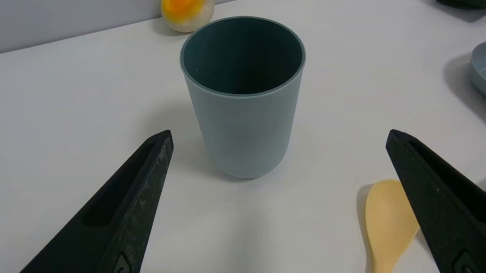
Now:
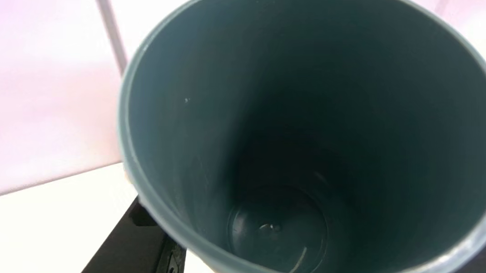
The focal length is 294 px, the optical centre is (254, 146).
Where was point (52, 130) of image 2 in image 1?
out of view
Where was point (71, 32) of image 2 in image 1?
out of view
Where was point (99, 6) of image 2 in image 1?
out of view
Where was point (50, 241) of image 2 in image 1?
[98, 74]
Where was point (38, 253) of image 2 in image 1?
[90, 81]
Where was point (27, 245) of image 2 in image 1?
[80, 76]
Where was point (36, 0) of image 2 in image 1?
out of view
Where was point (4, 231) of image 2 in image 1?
[58, 67]
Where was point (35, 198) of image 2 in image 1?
[79, 45]
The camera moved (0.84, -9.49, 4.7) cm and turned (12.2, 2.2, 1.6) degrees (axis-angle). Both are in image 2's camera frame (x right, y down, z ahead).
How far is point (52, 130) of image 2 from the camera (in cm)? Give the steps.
Same point in image 1: out of view, so can't triangulate
Depth ≈ 29.0 cm
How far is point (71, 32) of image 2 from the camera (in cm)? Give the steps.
Same point in image 1: out of view, so can't triangulate
Depth ≈ 24.2 cm
